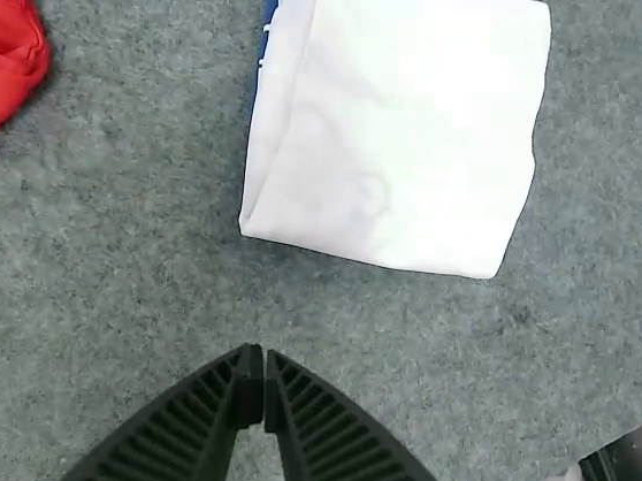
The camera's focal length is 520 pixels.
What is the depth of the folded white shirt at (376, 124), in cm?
27.9
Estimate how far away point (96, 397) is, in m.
0.272
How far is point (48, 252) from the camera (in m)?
0.275
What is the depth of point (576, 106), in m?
0.347
